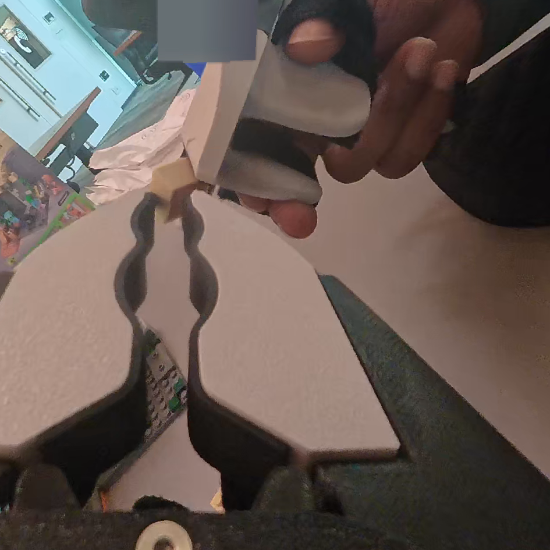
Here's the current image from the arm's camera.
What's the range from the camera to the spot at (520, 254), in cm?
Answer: 23.4 cm.
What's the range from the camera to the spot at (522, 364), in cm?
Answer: 20.3 cm.
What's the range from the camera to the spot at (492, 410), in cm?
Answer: 19.8 cm.
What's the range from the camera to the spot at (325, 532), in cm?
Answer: 5.6 cm.
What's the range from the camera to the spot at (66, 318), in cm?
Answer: 7.8 cm.
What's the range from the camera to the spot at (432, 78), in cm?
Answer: 20.3 cm.
